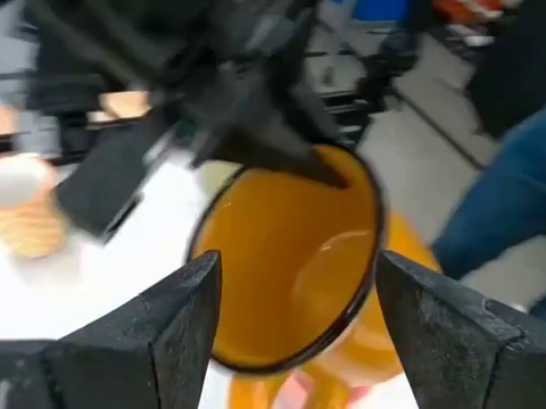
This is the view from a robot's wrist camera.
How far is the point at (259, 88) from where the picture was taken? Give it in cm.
16.1 centimeters
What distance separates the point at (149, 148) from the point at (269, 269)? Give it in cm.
9.8 centimeters
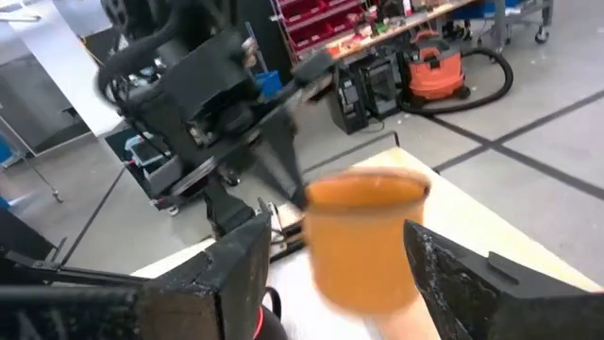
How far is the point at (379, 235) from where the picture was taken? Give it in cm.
22.3 centimeters
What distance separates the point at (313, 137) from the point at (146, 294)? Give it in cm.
308.7 centimeters
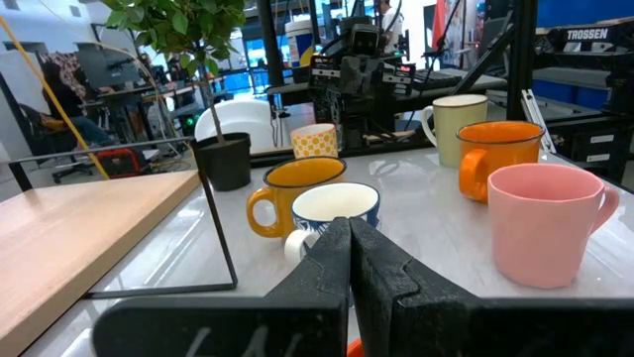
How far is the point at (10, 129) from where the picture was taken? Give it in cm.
334.4 centimeters
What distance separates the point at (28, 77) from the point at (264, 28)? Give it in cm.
408.1 centimeters
